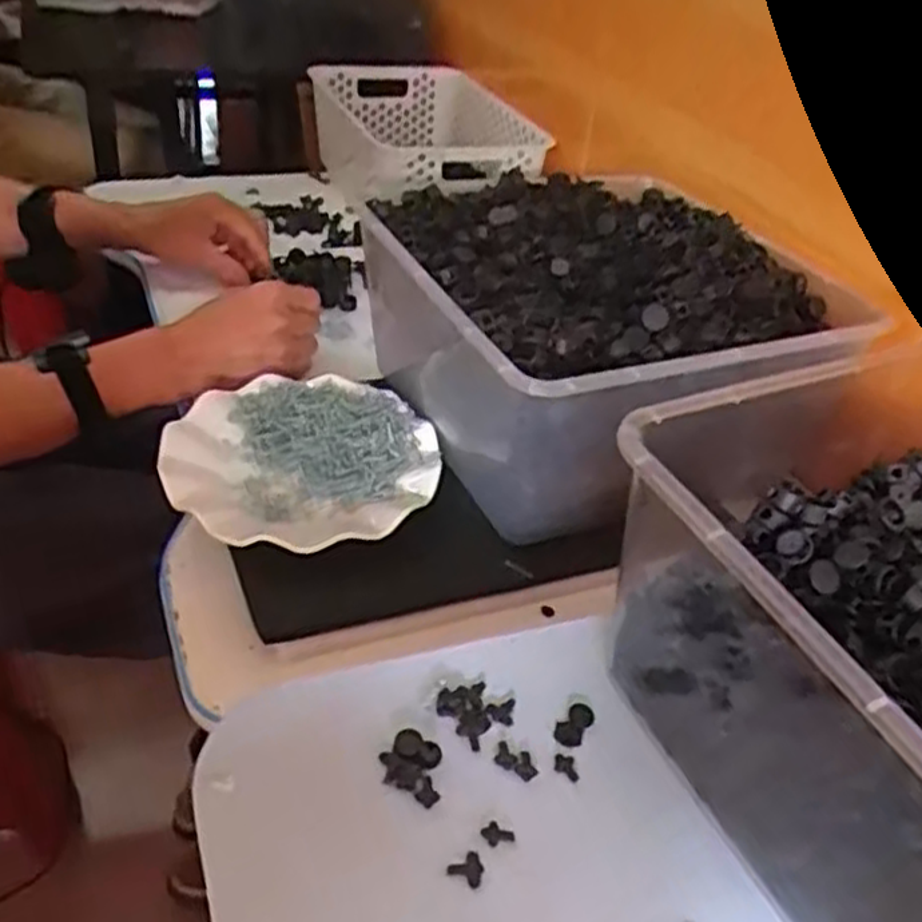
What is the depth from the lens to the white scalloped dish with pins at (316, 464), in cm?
62.1
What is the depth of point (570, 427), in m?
0.615
